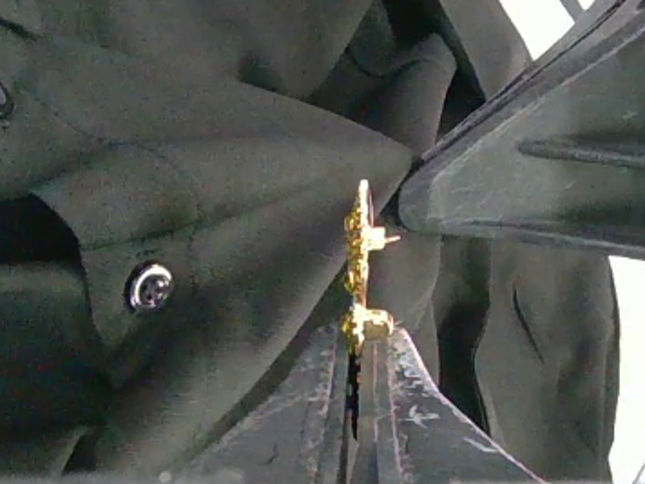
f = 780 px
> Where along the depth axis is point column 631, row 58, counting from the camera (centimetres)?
18.4 centimetres
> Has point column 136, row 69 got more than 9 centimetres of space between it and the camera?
yes
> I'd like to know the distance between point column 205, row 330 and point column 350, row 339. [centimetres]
8.7 centimetres
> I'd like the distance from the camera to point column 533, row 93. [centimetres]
18.8 centimetres
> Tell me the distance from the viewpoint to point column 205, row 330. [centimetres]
20.8 centimetres
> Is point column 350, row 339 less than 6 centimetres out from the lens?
no
